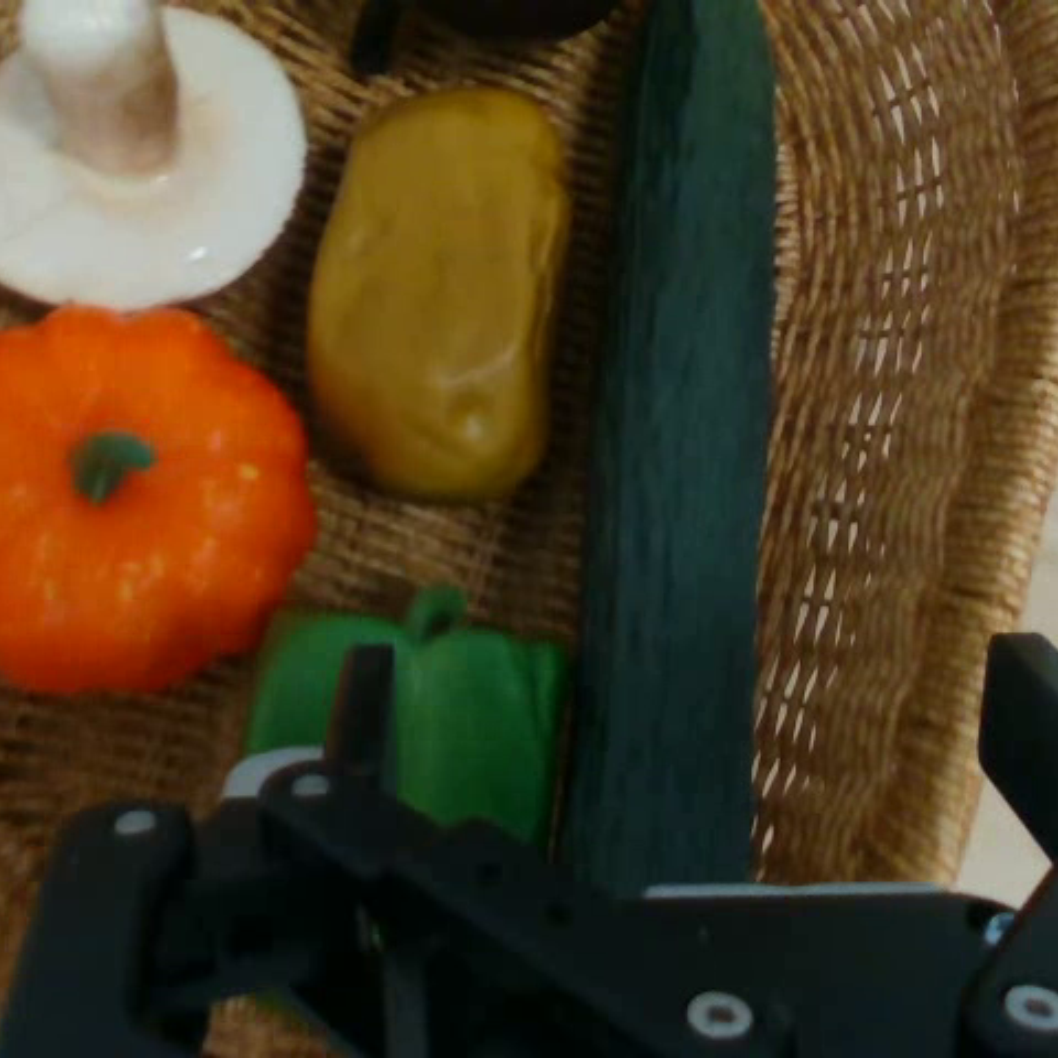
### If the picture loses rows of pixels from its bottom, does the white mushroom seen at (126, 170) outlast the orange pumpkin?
Yes

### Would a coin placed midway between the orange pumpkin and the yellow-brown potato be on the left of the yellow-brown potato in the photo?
Yes

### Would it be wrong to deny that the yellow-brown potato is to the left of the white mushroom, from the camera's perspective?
No

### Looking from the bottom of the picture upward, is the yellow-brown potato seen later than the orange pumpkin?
Yes

